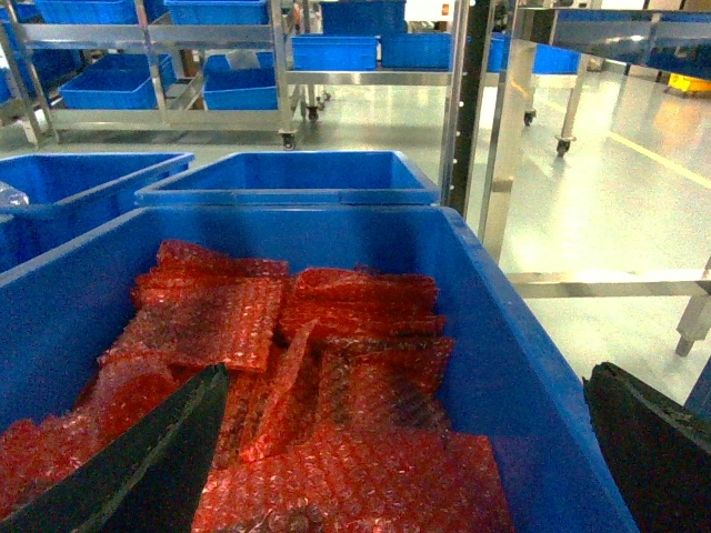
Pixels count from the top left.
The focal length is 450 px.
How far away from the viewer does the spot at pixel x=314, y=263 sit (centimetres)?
51.0 centimetres

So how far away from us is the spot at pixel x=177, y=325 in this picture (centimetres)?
38.4 centimetres

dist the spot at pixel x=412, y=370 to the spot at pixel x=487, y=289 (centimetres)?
13.5 centimetres

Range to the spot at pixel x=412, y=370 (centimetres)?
39.7 centimetres

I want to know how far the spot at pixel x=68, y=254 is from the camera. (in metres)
0.352 metres

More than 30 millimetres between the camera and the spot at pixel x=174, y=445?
yes

